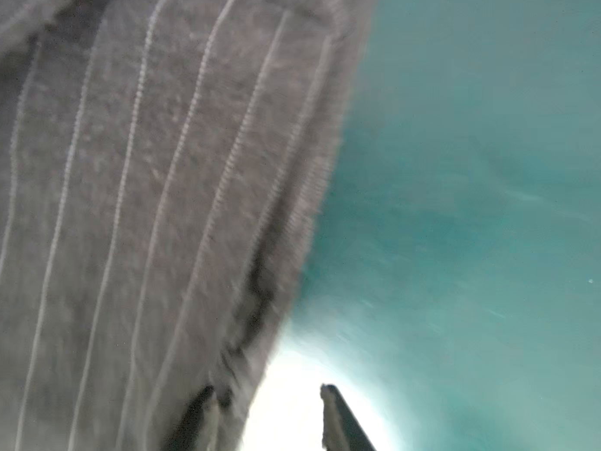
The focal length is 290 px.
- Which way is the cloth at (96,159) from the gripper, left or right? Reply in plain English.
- Left, I think.
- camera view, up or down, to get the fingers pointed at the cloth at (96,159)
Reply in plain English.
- Direction: up.
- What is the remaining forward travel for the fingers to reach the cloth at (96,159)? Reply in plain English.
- Roughly 2.6 cm ahead of the tips.
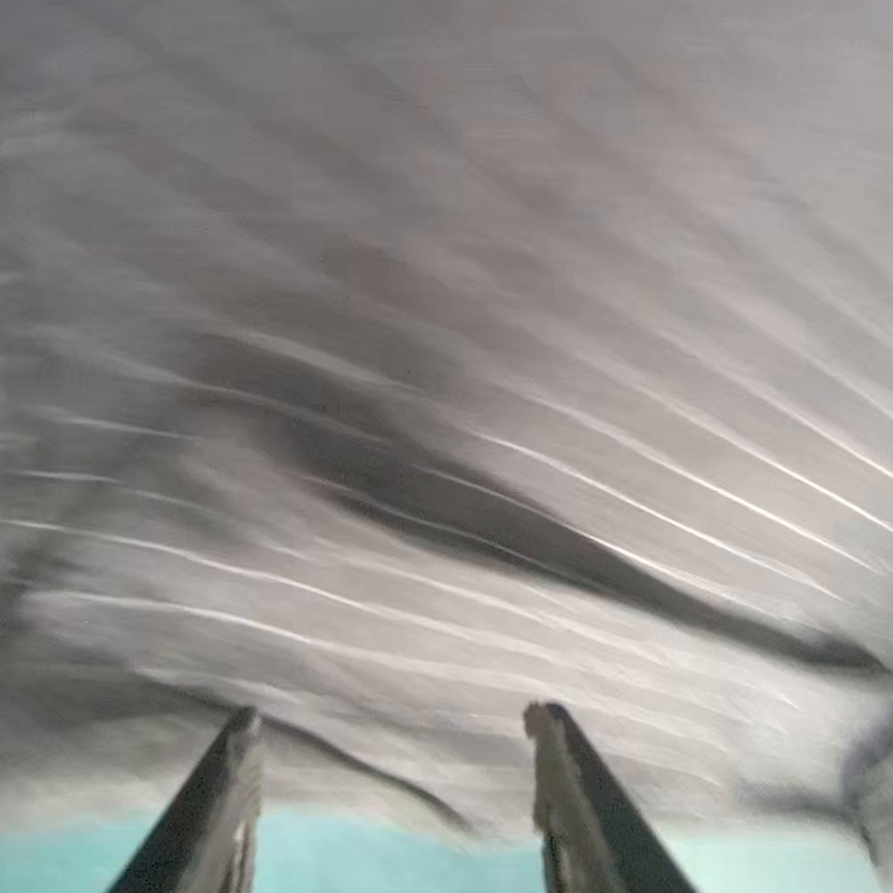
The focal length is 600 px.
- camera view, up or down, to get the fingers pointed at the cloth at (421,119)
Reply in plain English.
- Direction: up.
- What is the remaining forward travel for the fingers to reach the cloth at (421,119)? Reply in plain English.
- Roughly 4.7 cm ahead of the tips.
